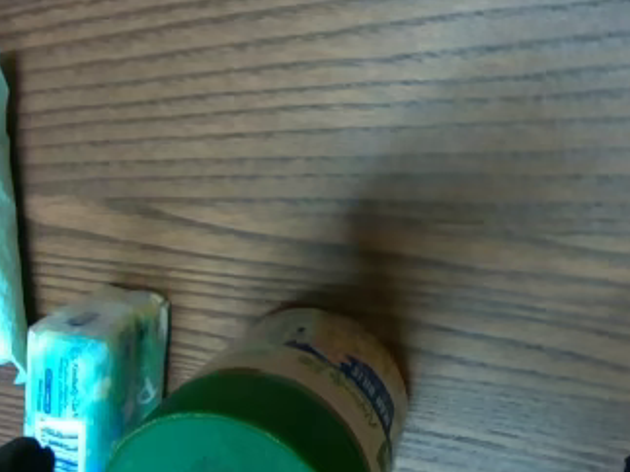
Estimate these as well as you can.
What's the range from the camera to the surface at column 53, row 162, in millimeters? about 243 mm
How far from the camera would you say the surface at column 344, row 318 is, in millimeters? about 215 mm
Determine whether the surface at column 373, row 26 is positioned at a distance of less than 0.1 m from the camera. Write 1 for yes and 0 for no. 0
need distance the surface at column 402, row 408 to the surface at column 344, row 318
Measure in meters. about 0.035 m
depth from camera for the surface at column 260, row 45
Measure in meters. about 0.211 m
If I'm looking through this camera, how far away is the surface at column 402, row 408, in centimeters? about 20.3 cm
